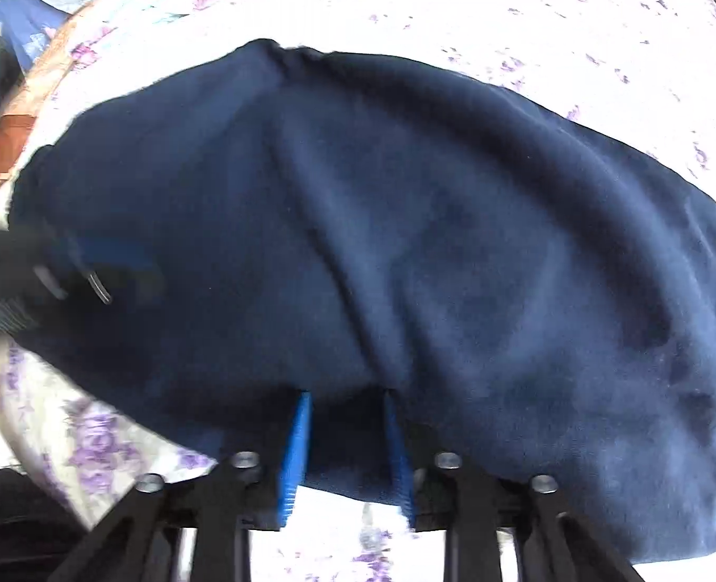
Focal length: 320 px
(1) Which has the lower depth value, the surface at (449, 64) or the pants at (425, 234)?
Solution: the pants at (425, 234)
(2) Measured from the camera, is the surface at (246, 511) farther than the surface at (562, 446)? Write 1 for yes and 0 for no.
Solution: 0
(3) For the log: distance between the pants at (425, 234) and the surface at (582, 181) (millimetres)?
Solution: approx. 77 millimeters
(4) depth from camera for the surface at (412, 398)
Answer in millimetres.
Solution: approx. 113 millimeters
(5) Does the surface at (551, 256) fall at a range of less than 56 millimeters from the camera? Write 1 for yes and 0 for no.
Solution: 0
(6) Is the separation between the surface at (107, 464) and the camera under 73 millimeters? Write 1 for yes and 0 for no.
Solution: 0
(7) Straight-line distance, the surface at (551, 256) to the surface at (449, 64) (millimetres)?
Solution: approx. 140 millimeters
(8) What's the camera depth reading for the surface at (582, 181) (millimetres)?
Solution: approx. 110 millimeters
